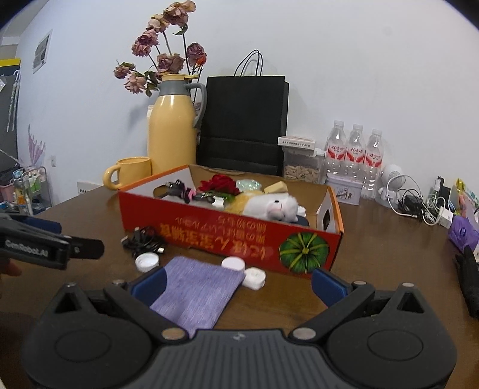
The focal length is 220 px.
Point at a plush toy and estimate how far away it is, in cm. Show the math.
Position in the image: (280, 207)
Endpoints: (246, 202), (297, 209)
Apparent size = √((297 − 246)² + (209 − 202)²) = 51 px
Actual size ≈ 7.7 cm
Distance = focal length × actual size / apparent size = 220 × 7.7 / 51 = 33.2 cm
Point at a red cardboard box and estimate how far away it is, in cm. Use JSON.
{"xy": [277, 246], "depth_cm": 26.0}
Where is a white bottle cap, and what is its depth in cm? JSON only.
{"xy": [145, 261], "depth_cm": 25.9}
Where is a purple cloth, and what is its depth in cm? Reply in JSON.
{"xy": [200, 289], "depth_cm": 22.2}
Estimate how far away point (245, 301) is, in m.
0.228
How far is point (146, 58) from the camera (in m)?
0.722
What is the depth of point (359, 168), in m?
0.596
